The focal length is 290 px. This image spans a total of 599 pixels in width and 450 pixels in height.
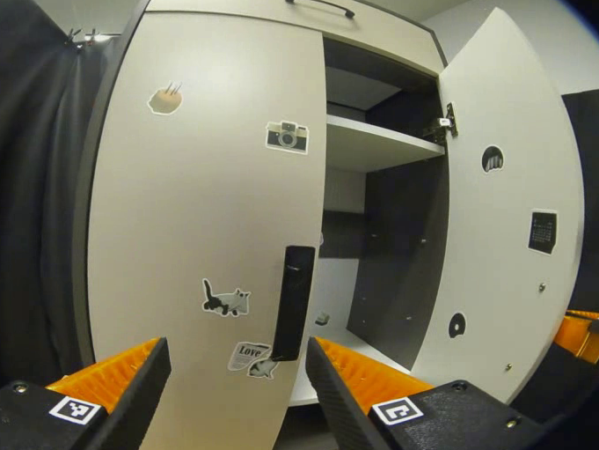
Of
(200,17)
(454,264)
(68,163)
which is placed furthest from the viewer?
(68,163)

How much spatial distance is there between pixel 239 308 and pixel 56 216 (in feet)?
2.346

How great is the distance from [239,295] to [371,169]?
0.453m

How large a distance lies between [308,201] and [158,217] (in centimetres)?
16.1

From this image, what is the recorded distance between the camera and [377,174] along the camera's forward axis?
2.007 ft

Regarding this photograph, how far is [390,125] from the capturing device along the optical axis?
1.851 ft

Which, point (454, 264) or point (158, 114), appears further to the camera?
point (454, 264)

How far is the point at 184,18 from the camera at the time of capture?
247 mm

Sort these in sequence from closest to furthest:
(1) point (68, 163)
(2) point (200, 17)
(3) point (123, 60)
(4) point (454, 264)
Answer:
(3) point (123, 60)
(2) point (200, 17)
(4) point (454, 264)
(1) point (68, 163)

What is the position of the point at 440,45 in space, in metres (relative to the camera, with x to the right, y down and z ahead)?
(0.321, -0.404, 0.414)

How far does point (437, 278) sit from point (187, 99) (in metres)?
0.458

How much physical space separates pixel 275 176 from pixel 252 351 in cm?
22.9

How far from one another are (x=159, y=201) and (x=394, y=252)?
0.444 m

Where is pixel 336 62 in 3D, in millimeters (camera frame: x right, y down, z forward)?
(79, -312, 407)

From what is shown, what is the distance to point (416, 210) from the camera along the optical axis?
1.607ft

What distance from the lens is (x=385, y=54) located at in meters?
0.367

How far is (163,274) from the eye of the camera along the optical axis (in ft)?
0.848

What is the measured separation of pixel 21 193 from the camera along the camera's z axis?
474mm

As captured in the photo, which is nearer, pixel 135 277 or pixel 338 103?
pixel 135 277

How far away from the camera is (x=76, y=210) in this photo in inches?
8.64

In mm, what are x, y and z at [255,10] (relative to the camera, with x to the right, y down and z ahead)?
(-39, -337, 279)

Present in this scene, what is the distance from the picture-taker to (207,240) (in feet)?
0.897
